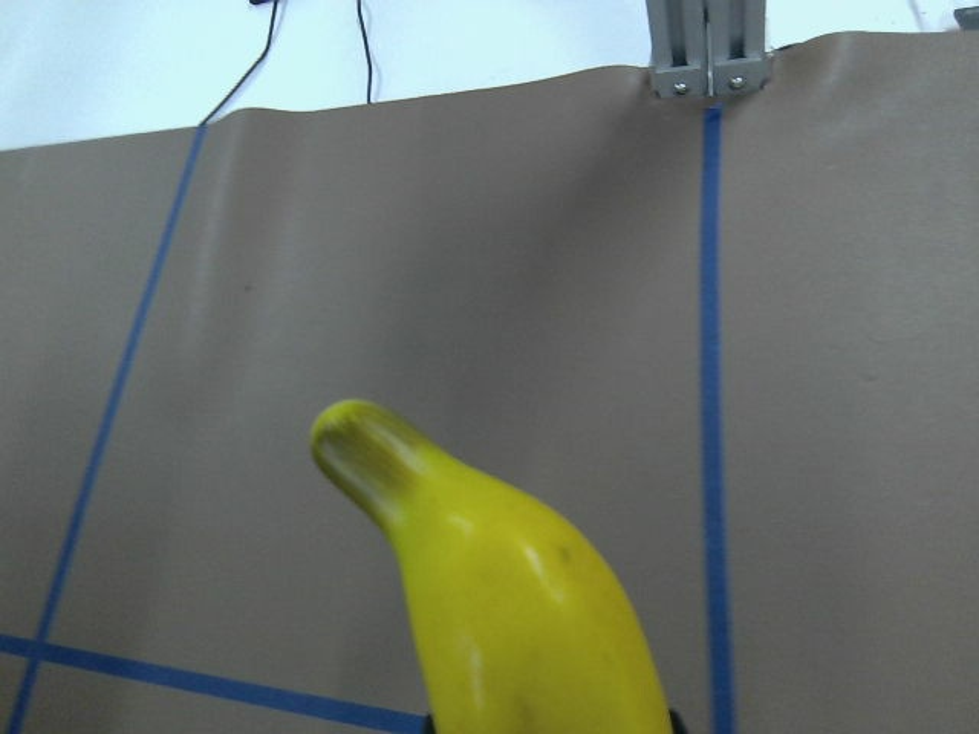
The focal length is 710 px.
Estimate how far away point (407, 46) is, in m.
0.698
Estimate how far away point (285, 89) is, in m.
0.731
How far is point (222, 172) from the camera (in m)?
0.543
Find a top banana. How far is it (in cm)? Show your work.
Pixel: (525, 626)
Edge pixels: (408, 610), (580, 534)
Size in the image = sqrt((580 - 408)^2 + (610 - 534)^2) = 188 px
Physical size ≈ 3.2 cm
Depth = focal length * physical size / size in the image = 710 * 3.2 / 188 = 12.1 cm
